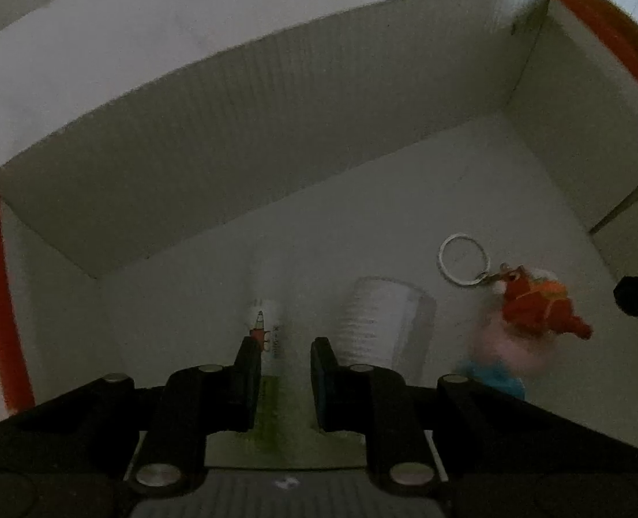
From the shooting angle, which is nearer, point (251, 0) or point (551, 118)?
point (551, 118)

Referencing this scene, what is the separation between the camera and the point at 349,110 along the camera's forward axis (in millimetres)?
193

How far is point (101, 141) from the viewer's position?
0.138m

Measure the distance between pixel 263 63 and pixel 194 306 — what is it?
0.395 ft

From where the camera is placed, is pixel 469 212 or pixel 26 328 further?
pixel 469 212

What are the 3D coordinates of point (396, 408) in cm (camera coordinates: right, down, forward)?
(1.6, 3.0, 8.3)

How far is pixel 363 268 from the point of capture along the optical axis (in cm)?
21.6

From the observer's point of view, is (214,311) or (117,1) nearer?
(214,311)

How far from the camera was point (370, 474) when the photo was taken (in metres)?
0.063

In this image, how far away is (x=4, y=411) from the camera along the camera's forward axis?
0.181 meters

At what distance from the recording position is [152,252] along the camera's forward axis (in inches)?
8.39

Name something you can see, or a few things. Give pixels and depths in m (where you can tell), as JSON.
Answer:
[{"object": "clear plastic container", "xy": [386, 322]}, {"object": "white cardboard box", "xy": [267, 103], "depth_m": 0.165}, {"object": "white table", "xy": [152, 11], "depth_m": 0.292}, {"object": "cartoon label", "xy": [267, 328], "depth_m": 0.196}]

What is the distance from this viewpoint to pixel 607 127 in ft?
0.576

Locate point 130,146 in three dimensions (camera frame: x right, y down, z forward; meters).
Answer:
(-0.071, -0.042, 0.147)

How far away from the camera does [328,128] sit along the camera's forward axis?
0.198 m

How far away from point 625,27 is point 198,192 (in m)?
0.358

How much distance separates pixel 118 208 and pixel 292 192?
93mm

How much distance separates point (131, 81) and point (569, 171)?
29.1 centimetres
